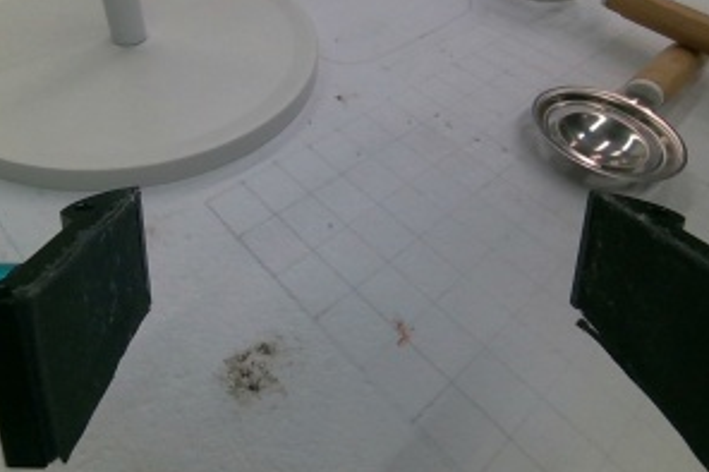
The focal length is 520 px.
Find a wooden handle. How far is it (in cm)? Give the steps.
Pixel: (669, 73)
Edge pixels: (652, 62), (681, 90)
Span in the image = sqrt((681 - 652)**2 + (90 - 62)**2) = 40 px
Physical span ~ 2.2 cm
Depth = focal length * physical span / span in the image = 520 * 2.2 / 40 = 28.6 cm
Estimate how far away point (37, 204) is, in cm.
21.6
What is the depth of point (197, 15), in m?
0.307
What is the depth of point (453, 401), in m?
0.171
